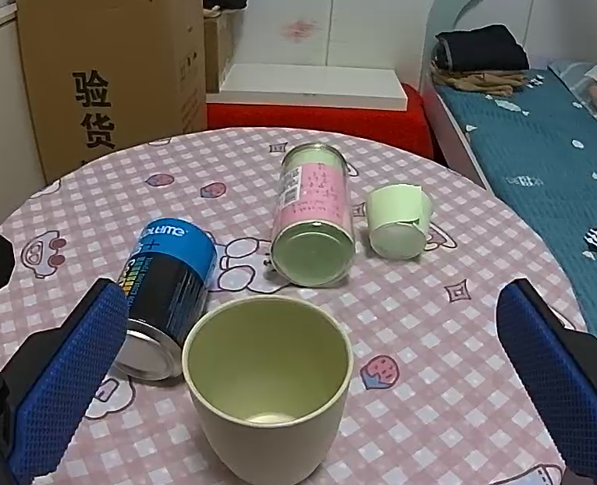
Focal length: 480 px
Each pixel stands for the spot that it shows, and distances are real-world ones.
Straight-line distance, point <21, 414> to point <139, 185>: 472 mm.
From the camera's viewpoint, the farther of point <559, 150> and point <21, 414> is point <559, 150>.
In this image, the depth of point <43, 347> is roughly 87 mm.
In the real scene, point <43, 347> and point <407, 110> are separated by 1537 mm, point to point.
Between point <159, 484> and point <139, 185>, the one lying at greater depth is point <139, 185>.
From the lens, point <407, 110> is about 1498 mm away.
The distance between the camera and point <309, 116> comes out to 1510 mm.
